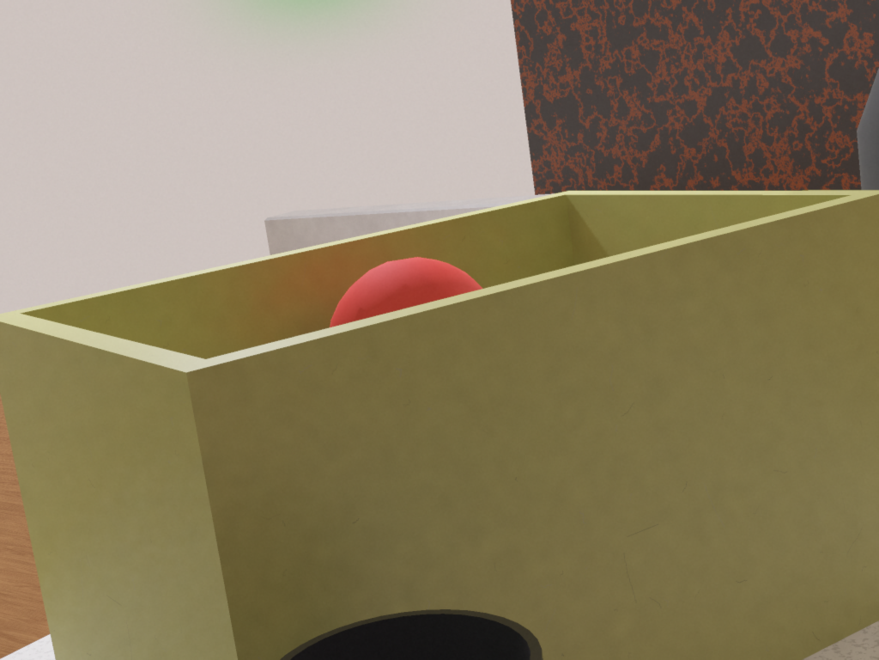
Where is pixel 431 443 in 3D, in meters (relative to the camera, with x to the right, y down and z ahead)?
(-0.003, 0.035, 0.422)

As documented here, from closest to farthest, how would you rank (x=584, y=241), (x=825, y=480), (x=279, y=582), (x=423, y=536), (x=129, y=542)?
(x=279, y=582) → (x=423, y=536) → (x=129, y=542) → (x=825, y=480) → (x=584, y=241)

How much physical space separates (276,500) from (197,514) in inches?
0.90

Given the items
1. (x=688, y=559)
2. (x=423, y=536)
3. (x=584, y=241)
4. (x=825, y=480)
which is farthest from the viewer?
(x=584, y=241)

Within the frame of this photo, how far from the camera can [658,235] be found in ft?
2.079

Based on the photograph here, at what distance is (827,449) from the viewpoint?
0.524m

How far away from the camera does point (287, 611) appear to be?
39.8 centimetres

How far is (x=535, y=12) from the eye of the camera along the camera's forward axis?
588.5cm

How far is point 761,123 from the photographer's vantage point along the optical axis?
196.19 inches

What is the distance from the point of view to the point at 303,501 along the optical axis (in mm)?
398

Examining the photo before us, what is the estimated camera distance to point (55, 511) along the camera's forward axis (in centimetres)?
51.7

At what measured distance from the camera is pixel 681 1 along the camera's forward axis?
5171 millimetres

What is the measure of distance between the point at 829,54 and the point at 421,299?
4.436 meters

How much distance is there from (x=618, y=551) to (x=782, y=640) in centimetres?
9.5

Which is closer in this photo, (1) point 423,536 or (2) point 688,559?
(1) point 423,536

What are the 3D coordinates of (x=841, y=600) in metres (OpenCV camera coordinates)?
(0.158, 0.106, 0.536)

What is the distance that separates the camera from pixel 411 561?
1.382 feet

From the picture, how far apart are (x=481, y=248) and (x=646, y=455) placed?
20.9 cm

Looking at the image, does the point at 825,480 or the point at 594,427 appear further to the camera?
the point at 825,480

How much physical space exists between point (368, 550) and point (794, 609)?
0.641ft

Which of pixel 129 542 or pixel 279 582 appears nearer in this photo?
pixel 279 582

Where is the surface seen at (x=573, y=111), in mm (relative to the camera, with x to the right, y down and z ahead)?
(573, -932, 5822)

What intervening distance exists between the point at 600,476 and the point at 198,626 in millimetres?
142
